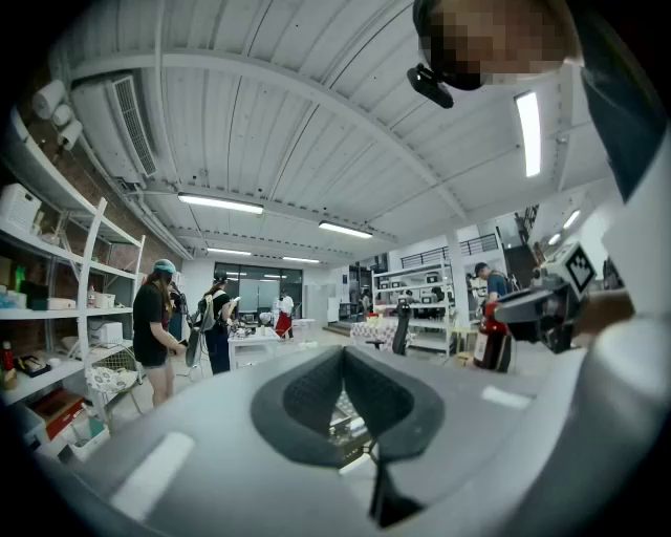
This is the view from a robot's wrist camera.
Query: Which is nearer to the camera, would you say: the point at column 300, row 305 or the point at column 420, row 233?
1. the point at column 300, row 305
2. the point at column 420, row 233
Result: 2.
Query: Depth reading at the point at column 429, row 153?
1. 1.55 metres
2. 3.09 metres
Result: 1.
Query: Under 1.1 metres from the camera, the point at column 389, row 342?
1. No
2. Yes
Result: 1.
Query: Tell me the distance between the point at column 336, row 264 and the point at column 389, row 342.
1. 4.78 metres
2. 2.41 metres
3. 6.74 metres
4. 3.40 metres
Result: 4.
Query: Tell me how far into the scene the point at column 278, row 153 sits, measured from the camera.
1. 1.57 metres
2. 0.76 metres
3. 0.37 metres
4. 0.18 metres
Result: 1.
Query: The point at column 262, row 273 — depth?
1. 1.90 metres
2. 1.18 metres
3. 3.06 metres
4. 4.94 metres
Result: 4.
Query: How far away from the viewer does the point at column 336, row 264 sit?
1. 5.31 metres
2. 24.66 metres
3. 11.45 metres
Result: 1.
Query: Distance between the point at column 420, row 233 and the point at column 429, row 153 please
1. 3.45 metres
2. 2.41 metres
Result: 2.
